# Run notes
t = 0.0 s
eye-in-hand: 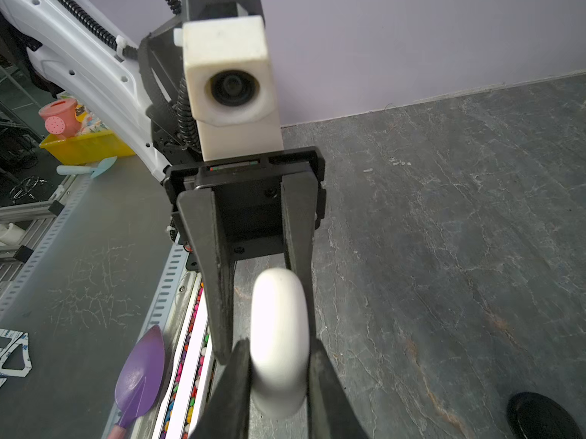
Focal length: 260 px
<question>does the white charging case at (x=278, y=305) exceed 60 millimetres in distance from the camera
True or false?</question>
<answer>True</answer>
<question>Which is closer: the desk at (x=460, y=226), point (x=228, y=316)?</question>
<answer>Point (x=228, y=316)</answer>
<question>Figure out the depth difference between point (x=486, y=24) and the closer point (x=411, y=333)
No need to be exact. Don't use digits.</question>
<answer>One hundred fifty-nine millimetres</answer>
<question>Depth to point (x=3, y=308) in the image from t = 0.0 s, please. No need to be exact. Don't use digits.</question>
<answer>Four hundred seventy-seven millimetres</answer>
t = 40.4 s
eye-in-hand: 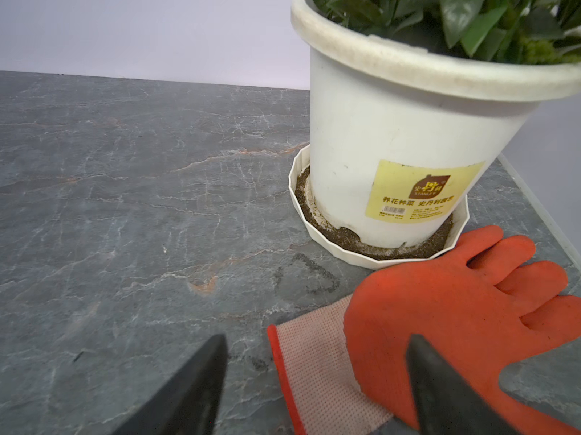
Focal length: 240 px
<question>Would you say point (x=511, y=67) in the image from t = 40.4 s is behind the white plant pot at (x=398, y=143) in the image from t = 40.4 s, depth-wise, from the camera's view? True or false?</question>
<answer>False</answer>
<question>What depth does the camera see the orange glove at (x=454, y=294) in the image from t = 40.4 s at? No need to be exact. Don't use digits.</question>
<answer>One hundred fifty-six millimetres</answer>
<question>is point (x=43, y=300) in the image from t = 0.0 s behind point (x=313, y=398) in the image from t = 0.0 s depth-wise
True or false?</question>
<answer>True</answer>
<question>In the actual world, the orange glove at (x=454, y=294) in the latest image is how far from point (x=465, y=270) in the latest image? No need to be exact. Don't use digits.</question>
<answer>Twenty millimetres</answer>
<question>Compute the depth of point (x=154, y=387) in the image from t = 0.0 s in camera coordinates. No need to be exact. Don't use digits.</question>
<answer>Three hundred thirty-four millimetres</answer>
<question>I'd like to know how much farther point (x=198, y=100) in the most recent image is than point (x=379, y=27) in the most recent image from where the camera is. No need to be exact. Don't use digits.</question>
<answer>Two hundred fifty-two millimetres</answer>
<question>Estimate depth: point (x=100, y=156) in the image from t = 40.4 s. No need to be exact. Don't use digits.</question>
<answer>Two hundred eighty-two millimetres</answer>
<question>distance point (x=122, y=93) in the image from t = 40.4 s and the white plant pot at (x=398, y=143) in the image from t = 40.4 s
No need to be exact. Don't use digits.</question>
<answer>Four hundred millimetres</answer>
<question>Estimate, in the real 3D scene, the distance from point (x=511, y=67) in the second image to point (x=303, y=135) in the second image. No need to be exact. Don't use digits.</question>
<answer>Two hundred thirty-eight millimetres</answer>
